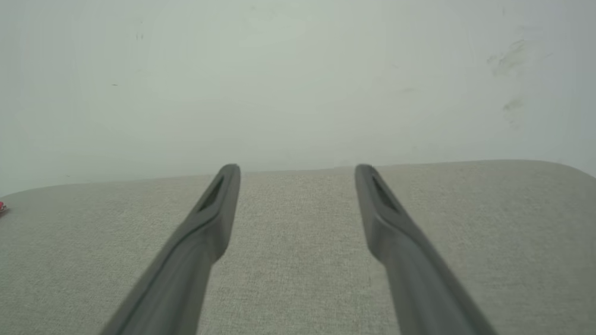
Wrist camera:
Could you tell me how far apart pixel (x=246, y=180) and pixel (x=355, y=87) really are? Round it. roughly 30 centimetres
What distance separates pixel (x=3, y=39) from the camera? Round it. roughly 63 centimetres
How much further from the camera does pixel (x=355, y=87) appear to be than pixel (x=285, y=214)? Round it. roughly 22 centimetres
